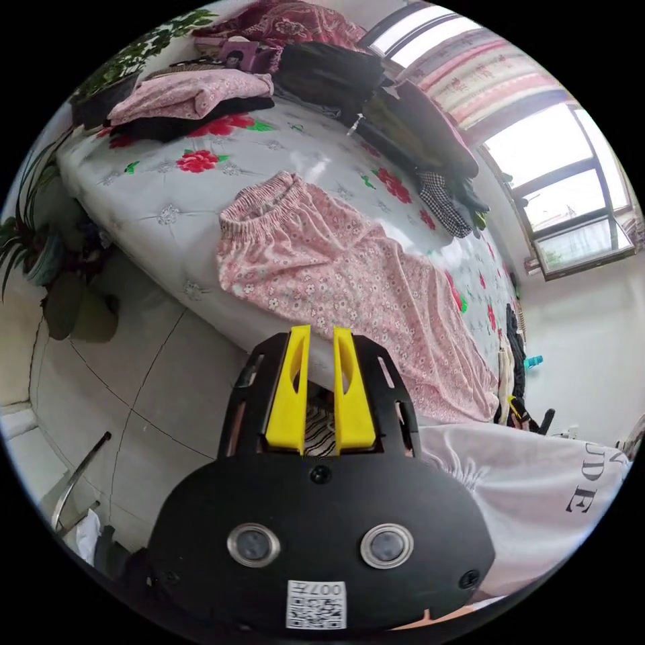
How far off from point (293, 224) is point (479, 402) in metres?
0.78

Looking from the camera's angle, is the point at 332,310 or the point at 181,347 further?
the point at 181,347

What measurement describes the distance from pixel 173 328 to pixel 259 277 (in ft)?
2.93

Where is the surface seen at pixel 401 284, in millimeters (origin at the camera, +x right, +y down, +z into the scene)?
(142, -80, 328)

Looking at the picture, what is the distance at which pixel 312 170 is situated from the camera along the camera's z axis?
0.32 metres

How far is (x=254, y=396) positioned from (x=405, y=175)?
814 millimetres

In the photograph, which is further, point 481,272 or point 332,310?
point 481,272

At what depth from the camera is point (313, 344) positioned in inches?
10.43

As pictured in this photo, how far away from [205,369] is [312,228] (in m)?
0.90

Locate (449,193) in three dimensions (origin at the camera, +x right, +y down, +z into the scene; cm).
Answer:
(42.3, -45.2, 45.7)

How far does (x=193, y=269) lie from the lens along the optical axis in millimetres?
198

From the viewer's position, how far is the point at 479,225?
48.5cm

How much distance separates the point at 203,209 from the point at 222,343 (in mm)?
802

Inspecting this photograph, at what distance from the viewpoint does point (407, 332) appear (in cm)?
33.5

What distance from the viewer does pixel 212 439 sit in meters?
0.78

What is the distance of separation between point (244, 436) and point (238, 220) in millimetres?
234

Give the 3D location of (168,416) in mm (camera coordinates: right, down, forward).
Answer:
(-790, 448, 693)

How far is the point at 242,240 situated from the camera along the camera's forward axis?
0.19 meters

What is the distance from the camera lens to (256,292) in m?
0.21

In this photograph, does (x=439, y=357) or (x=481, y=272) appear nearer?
(x=439, y=357)

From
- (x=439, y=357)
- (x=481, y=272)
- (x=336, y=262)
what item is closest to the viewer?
(x=336, y=262)

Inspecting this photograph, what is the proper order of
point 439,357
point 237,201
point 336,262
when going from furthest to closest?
point 439,357, point 336,262, point 237,201

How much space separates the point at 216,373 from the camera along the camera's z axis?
84.9 centimetres
